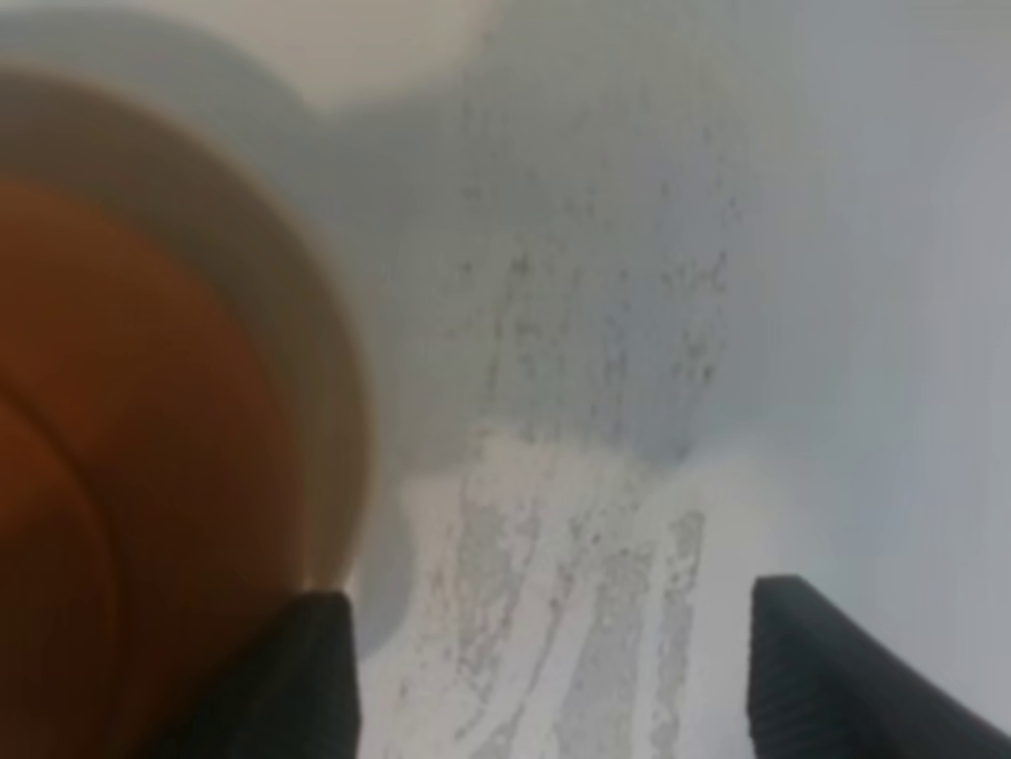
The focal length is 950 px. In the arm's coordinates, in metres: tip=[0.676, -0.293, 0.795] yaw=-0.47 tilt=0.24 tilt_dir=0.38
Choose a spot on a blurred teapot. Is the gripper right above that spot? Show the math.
Blurred teapot: at (95, 476)
Going straight down, the gripper lands at: (483, 501)
Gap right in the image ≈ -0.050 m
Gap up in the image ≈ 0.024 m
Image right, in the arm's axes = (cos(yaw), sin(yaw)) = (cos(-0.47), sin(-0.47)) = (0.892, -0.453)
Image up, in the arm's axes = (-sin(yaw), cos(yaw)) = (0.453, 0.892)
Move = gap right × image right + gap up × image up = -0.050 × (0.892, -0.453) + 0.024 × (0.453, 0.892) = (-0.034, 0.044) m
Target = tip + move = (0.676, -0.293) + (-0.034, 0.044) = (0.642, -0.249) m
Length of the move = √((-0.034)² + 0.044²) = 0.056 m
Lined up (within 0.02 m)? 0.056 ≥ 0.02, so no
